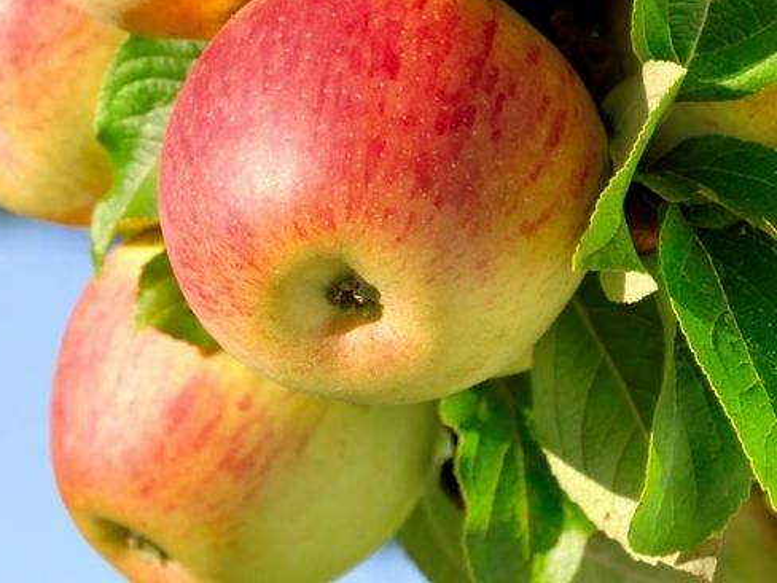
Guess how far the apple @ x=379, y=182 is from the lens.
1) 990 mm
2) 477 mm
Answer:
2
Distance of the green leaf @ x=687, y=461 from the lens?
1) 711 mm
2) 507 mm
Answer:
2
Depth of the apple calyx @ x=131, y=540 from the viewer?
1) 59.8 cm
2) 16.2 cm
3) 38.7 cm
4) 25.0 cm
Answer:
1
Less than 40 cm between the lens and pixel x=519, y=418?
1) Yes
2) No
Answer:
2
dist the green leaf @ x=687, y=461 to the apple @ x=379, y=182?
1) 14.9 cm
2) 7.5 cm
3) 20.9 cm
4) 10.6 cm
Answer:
2
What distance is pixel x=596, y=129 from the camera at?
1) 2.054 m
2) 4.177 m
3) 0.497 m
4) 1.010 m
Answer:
3
